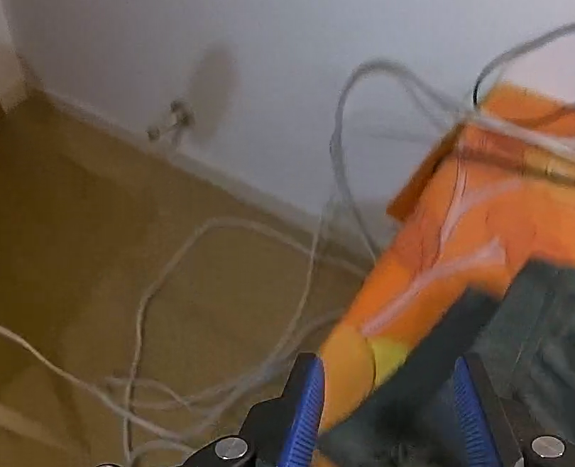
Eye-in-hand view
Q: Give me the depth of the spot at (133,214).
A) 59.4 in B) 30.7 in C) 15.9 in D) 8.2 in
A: B)
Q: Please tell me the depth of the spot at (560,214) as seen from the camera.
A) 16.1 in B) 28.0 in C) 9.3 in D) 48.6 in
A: C)
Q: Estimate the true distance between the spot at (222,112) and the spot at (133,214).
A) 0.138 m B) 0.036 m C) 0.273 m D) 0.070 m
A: C)
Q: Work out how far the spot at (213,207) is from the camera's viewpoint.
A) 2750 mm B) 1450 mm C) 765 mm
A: C)
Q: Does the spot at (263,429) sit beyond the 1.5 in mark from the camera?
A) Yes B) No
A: A)
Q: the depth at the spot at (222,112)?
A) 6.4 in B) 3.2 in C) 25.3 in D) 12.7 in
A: C)
